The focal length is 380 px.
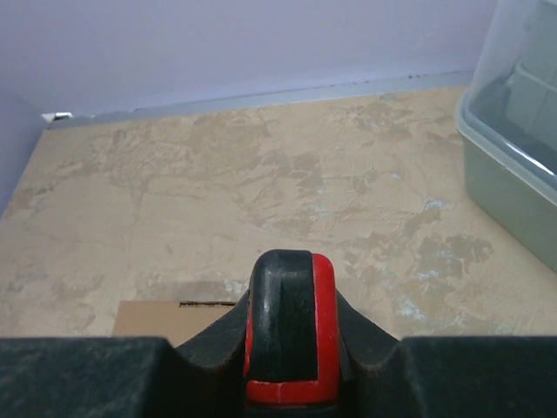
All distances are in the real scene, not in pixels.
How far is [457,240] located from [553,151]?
0.412ft

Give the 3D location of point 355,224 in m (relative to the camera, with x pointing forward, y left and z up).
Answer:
(0.359, -0.074, -0.015)

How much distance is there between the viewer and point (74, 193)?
504 mm

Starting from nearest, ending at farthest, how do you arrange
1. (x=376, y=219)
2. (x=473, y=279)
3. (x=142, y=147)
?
(x=473, y=279)
(x=376, y=219)
(x=142, y=147)

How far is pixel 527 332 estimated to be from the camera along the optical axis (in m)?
0.274

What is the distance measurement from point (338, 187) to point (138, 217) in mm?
235

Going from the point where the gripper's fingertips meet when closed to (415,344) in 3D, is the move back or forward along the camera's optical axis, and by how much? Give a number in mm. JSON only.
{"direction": "back", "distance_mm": 115}

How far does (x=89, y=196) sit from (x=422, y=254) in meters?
0.407

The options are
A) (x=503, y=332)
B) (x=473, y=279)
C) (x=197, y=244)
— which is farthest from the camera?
(x=197, y=244)

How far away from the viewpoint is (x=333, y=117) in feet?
1.393

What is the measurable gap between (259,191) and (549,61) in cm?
28.3

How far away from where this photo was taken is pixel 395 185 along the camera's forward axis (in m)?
0.363

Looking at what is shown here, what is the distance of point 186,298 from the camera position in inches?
15.04

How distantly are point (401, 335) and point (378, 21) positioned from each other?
310mm

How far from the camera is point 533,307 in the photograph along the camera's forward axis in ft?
0.916

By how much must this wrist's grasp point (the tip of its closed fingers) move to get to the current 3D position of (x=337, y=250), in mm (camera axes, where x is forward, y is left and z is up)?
(205, -49, -11)

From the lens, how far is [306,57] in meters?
0.441

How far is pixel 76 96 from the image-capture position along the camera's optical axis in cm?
57.2

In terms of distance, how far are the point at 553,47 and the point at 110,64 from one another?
49.3cm

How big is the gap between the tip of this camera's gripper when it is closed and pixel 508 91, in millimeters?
177

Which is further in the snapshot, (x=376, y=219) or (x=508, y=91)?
(x=376, y=219)

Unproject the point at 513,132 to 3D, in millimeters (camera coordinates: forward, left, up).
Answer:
(226, -146, 47)

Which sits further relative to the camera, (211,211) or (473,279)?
(211,211)

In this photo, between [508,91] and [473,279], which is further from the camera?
[473,279]

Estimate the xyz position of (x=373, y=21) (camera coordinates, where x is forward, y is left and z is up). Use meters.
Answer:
(0.388, -0.099, 0.194)

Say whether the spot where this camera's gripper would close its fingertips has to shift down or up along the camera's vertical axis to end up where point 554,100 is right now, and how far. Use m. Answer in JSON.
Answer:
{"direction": "up", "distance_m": 0.087}

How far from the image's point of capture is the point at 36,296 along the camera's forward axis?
1.458 ft
